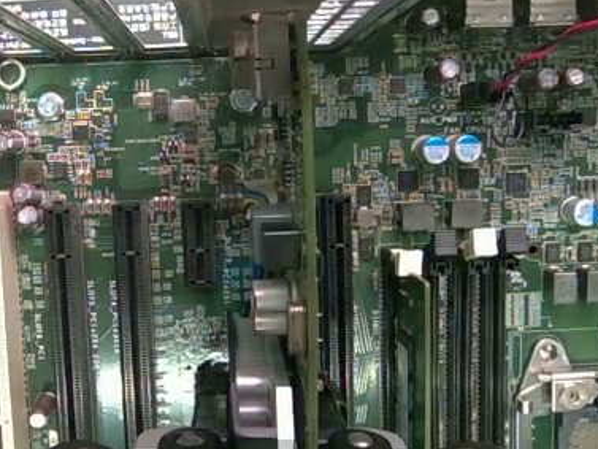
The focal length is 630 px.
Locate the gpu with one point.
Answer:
(265, 280)

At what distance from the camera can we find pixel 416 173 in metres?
0.195

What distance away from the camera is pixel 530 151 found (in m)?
0.200

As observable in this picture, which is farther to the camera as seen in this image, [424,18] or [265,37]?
[424,18]

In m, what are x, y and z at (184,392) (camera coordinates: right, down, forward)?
(-0.036, 0.052, 0.194)

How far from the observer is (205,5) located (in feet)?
0.369

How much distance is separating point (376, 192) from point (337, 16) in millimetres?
70

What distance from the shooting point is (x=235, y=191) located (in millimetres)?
189

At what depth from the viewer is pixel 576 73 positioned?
18.6 cm

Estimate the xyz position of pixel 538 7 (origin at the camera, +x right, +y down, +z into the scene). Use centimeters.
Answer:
(6.6, -6.1, 17.9)

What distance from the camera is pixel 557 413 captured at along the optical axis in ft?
0.688

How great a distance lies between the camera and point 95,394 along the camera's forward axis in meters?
0.190

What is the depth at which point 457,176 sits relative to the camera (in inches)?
7.77

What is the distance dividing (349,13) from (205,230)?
0.082m

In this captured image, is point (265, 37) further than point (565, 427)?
No

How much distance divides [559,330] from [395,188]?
6.9 centimetres

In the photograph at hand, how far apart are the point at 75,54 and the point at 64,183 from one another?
0.126 feet

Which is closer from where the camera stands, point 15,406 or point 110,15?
point 110,15
